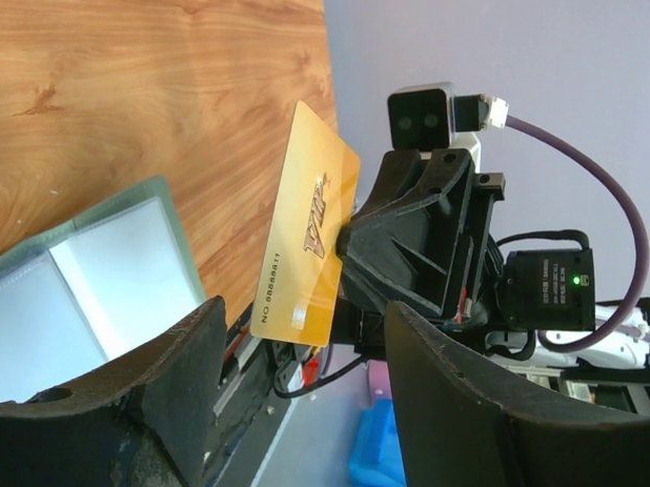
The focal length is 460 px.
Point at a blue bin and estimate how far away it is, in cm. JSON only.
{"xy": [377, 460], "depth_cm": 72.6}
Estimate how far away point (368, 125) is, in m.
0.71
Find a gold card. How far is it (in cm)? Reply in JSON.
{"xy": [292, 310], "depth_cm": 16.8}
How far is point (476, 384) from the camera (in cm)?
8.3
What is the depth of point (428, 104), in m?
0.29
